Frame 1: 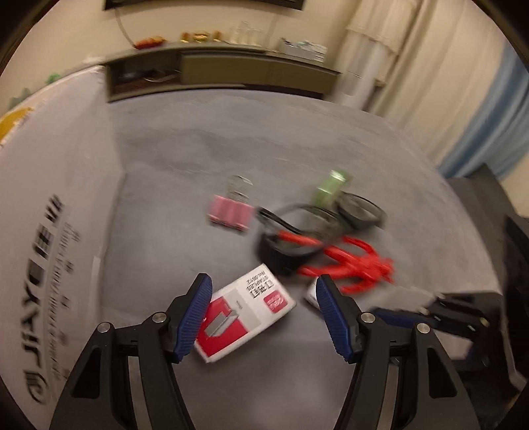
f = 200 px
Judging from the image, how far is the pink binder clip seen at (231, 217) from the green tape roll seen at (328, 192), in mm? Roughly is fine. around 85mm
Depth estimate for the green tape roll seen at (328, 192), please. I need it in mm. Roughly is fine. around 167mm
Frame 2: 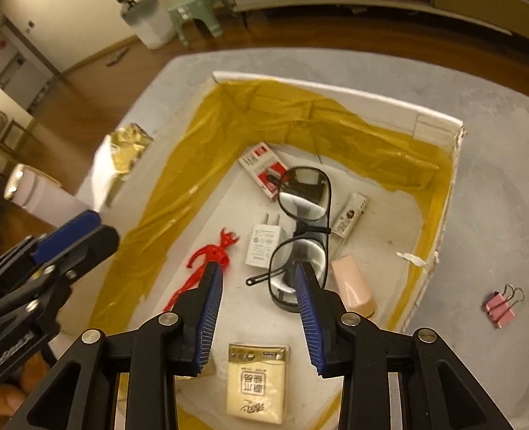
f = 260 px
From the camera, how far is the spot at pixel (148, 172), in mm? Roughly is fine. around 216mm
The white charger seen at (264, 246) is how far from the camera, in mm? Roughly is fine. around 245mm
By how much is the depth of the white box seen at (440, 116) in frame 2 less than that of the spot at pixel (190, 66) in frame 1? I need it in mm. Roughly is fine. 759mm
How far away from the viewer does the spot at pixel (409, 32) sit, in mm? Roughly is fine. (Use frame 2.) around 915mm
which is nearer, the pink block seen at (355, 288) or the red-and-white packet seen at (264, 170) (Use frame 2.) the pink block
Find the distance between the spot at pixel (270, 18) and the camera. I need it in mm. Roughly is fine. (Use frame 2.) around 1339mm
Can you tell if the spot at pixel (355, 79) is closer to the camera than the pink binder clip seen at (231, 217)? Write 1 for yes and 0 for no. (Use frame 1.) 0
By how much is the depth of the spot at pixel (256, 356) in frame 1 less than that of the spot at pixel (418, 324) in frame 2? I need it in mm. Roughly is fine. 73mm
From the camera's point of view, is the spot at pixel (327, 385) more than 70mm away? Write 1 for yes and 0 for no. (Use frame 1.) 1
